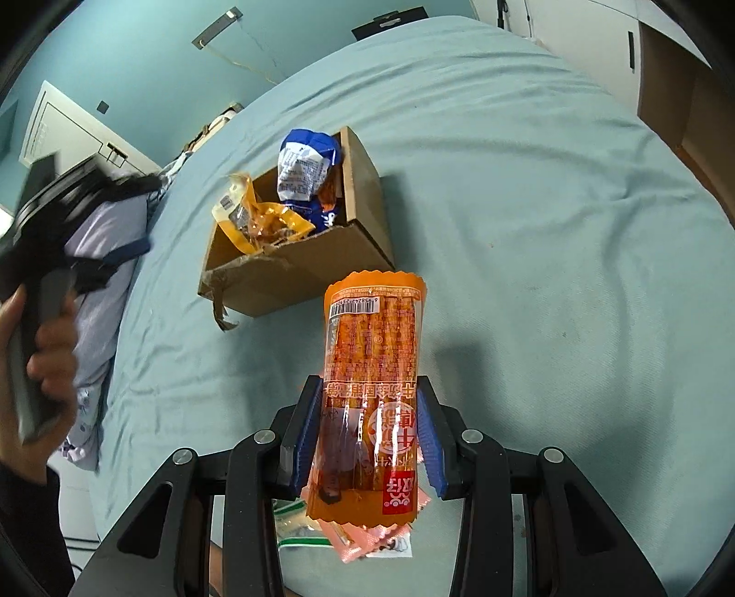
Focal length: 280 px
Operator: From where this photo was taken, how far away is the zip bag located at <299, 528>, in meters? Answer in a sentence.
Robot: The z-distance from the camera to the zip bag located at <299, 528> is 0.206 meters.
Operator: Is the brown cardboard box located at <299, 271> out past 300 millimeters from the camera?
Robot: No.
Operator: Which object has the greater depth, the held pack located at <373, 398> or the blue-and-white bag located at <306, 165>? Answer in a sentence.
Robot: Between the held pack located at <373, 398> and the blue-and-white bag located at <306, 165>, the greater distance from the camera belongs to the blue-and-white bag.
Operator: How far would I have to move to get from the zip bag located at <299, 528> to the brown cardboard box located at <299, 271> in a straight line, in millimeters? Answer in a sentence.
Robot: The direct distance between the zip bag located at <299, 528> and the brown cardboard box located at <299, 271> works out to 243 millimeters.
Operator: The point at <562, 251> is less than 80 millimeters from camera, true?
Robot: No.
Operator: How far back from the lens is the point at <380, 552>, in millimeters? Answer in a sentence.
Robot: The distance from the camera to the point at <380, 552> is 168 millimeters.
